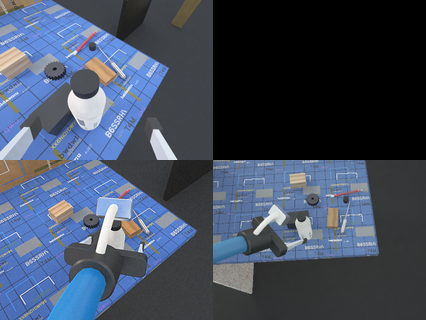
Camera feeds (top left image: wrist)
Prompt: Between the gear located at (56, 73) and the block located at (101, 71), how far is it? A rough figure will do. Tell me briefly.
Response: The distance is about 115 mm.

Prompt: How far off is the gear located at (56, 73) from whoever took this picture? A rough figure will do. Tell me briefly.
Response: Maybe 287 mm.

Prompt: Which object lies further away from the lens, the block located at (101, 71) or the pen located at (84, 43)? Tell me briefly.
Response: The pen is deeper.

Prompt: the depth at the spot at pixel (115, 87)? A rough figure will do. Tell me briefly.
Response: Close to 302 mm.

